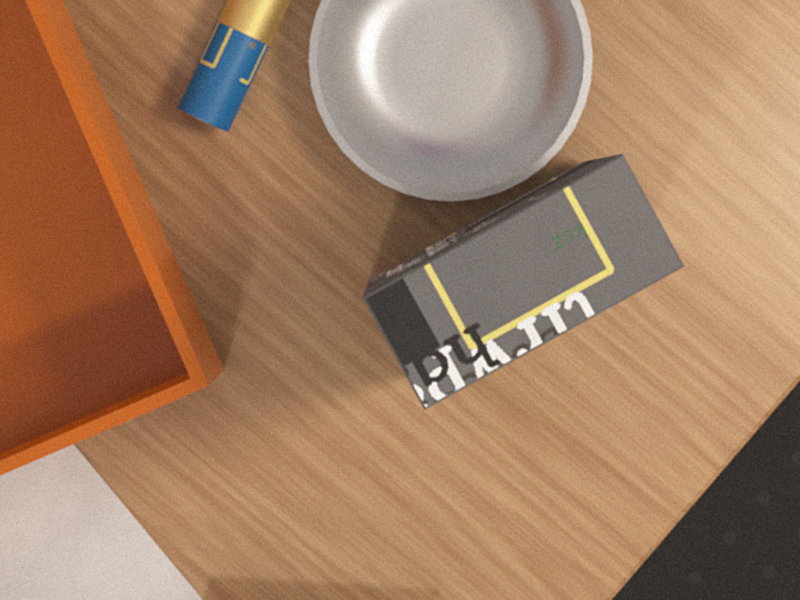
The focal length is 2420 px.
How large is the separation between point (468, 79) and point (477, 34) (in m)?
0.017

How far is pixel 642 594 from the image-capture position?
1718 millimetres

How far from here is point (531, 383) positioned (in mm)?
913

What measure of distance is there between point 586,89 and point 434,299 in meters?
0.168

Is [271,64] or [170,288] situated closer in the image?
[170,288]

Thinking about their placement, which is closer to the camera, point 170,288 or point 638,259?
point 638,259

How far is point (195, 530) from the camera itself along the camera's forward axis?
0.916m

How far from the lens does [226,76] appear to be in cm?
88.8

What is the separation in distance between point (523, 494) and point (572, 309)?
0.180 m

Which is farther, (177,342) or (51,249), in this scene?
(51,249)

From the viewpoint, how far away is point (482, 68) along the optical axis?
0.904 metres

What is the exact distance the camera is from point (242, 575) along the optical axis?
0.916m

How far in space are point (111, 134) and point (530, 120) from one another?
0.155 metres

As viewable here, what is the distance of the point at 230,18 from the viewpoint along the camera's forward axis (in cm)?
88.8

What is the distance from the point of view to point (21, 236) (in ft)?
2.975

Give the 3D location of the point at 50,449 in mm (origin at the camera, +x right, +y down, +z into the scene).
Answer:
(-121, 52, 838)

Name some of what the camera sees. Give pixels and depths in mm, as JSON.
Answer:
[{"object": "box", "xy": [520, 277], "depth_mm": 749}]

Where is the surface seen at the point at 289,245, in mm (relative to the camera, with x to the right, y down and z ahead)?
(-42, -20, 911)
